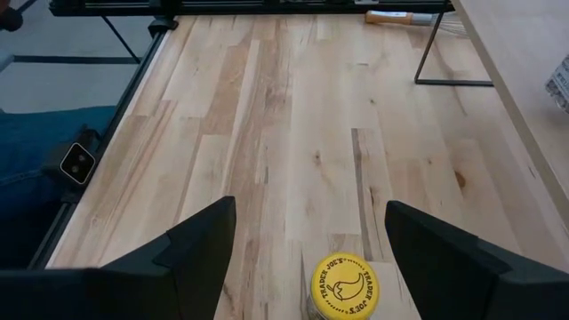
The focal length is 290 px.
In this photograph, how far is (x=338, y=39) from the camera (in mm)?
565

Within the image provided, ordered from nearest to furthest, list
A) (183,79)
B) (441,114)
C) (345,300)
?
(345,300), (441,114), (183,79)

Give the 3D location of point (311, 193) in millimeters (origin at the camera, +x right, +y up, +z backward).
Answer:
(34, -39, -372)

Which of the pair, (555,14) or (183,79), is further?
(183,79)

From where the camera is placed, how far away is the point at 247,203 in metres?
0.367

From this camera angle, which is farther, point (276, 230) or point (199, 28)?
point (199, 28)

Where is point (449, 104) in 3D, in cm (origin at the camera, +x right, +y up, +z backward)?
(26.0, 9.2, -45.4)

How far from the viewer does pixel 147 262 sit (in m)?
0.060

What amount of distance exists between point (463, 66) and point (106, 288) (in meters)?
0.606

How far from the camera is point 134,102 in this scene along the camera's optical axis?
1.579ft

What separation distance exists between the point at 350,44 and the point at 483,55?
29.0 cm

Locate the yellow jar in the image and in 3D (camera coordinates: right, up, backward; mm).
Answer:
(344, 286), at (42, -88, -204)

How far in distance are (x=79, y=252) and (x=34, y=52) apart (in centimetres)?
222.6

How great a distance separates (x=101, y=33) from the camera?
196.5cm

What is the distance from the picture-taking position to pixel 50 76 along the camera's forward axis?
1725 millimetres

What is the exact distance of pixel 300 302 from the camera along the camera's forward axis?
0.979 ft

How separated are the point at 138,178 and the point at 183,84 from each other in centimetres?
19.3

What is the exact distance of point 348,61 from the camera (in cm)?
52.4
